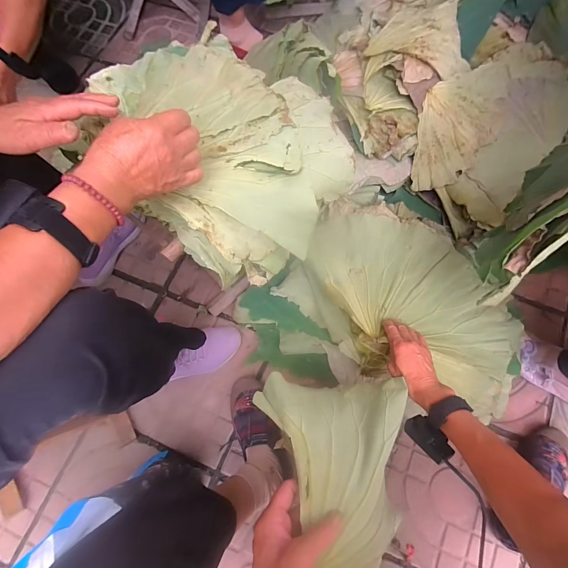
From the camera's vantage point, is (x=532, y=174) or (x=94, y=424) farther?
(x=94, y=424)

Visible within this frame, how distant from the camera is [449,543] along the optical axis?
1.794 ft

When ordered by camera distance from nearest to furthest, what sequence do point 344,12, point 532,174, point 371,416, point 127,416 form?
1. point 371,416
2. point 532,174
3. point 127,416
4. point 344,12

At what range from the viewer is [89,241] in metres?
0.319

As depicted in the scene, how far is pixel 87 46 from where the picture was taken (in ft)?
3.490

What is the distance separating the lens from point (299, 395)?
1.432ft

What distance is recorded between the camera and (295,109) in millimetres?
517

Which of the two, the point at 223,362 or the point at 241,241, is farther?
the point at 223,362

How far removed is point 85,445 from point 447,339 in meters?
0.815

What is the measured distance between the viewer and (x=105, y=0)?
1153mm

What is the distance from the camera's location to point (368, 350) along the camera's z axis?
58.1 centimetres

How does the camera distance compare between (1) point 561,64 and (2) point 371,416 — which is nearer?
(2) point 371,416

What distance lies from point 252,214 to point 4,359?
32.7 centimetres

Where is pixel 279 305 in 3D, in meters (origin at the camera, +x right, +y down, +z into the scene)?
(-0.007, 0.053, 0.700)

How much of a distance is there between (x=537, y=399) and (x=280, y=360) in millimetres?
569

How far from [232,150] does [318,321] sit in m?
0.371

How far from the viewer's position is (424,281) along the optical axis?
64.3 centimetres

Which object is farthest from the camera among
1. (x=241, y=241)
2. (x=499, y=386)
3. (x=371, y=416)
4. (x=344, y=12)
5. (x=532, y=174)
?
(x=344, y=12)

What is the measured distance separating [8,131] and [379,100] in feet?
2.378

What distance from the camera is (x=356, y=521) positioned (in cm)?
30.8

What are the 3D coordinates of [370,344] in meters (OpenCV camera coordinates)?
(0.171, 0.120, 0.582)

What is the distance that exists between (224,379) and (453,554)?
565 mm

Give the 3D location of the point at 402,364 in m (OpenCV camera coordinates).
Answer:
(0.194, 0.132, 0.480)
